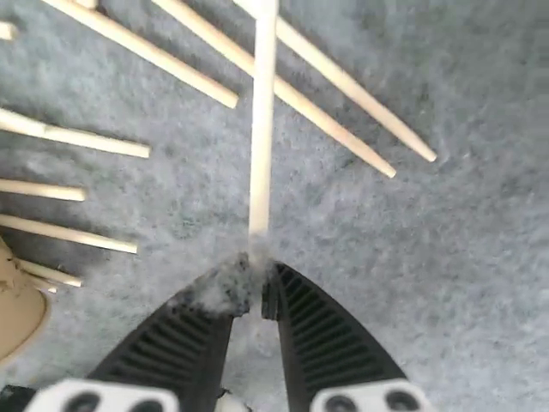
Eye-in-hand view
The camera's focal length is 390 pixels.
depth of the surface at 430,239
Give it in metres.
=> 0.187 metres
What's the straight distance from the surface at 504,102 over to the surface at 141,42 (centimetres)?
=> 14.2 centimetres
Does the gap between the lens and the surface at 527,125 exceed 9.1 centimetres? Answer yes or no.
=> yes
